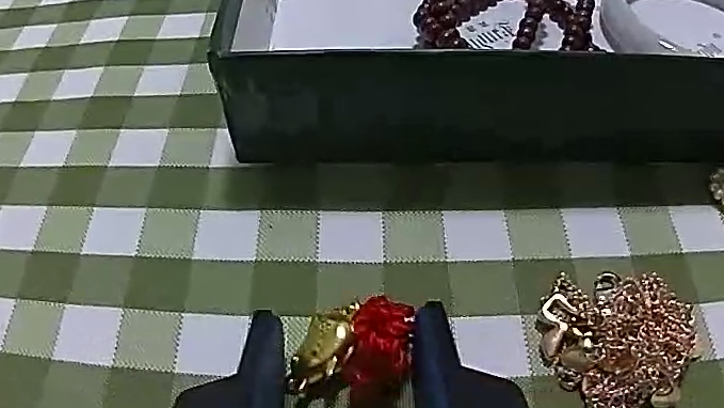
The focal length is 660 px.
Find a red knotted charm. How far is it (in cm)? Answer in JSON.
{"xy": [380, 360], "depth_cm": 11.8}
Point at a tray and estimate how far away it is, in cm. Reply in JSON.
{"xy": [320, 72], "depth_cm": 14.1}
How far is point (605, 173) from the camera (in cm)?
16.0
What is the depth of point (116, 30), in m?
0.213
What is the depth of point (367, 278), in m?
0.142
